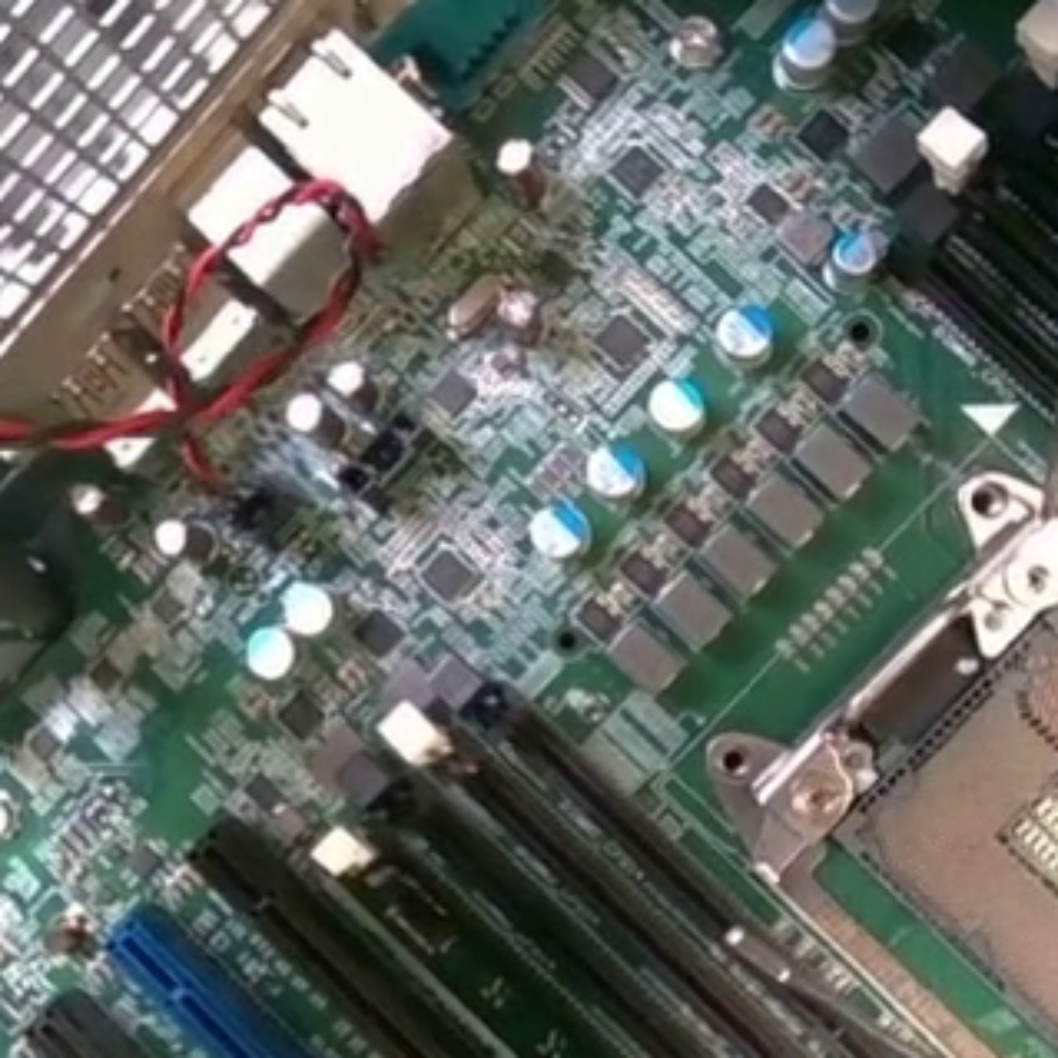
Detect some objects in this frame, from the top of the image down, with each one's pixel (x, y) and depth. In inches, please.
blue silver capacitor: [804, 61]; 7.7 in
blue silver capacitor: [854, 260]; 7.7 in
blue silver capacitor: [744, 336]; 7.8 in
blue silver capacitor: [615, 472]; 7.9 in
blue silver capacitor: [562, 532]; 7.9 in

